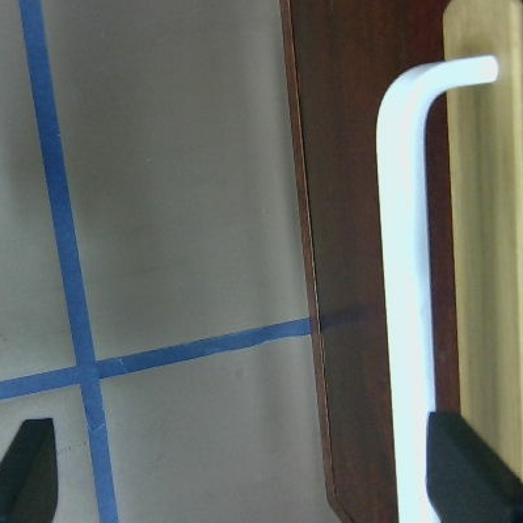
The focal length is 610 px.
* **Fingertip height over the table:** 16.5 cm
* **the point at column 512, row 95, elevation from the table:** 16.8 cm
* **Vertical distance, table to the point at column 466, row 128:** 15.0 cm
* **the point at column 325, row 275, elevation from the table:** 2.4 cm
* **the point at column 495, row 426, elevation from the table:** 16.0 cm
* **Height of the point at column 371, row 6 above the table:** 9.1 cm
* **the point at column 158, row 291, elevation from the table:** 0.0 cm
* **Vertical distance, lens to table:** 30.8 cm
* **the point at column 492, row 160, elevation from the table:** 16.1 cm
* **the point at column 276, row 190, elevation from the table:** 0.0 cm
